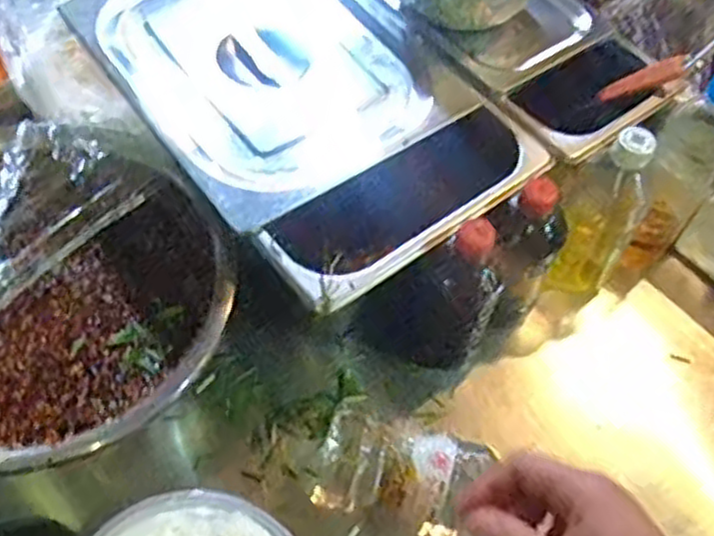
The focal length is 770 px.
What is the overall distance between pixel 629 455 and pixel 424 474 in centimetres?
21.8

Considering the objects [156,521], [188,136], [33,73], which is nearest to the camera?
[156,521]

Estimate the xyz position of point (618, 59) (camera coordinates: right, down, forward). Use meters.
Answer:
(0.259, -0.207, 0.771)

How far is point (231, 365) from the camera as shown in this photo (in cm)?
68.1

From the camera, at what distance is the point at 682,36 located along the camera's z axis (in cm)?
85.7

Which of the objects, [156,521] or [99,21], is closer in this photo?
[156,521]

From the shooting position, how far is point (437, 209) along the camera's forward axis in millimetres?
658

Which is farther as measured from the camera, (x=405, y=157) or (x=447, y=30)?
(x=447, y=30)

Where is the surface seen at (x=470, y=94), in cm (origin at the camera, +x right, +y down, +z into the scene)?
(10.3, -15.7, 69.8)

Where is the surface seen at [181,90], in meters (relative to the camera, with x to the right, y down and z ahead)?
(-0.157, -0.158, 0.675)

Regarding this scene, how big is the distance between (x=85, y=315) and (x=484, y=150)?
36.3 centimetres

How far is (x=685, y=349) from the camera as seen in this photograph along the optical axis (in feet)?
2.442

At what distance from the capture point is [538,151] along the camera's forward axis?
0.666 metres

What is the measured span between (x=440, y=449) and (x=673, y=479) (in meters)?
0.237

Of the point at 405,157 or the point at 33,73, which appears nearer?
the point at 405,157

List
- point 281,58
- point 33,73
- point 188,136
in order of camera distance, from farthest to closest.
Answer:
1. point 33,73
2. point 281,58
3. point 188,136

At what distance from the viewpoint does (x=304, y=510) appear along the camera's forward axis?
2.006 feet

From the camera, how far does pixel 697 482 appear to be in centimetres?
68.7

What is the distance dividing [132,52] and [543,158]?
0.378 meters

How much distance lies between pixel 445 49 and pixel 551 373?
31.2cm

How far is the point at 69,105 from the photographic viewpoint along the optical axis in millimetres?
841

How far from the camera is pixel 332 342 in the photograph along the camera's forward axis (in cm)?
68.8

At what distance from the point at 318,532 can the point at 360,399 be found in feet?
0.380
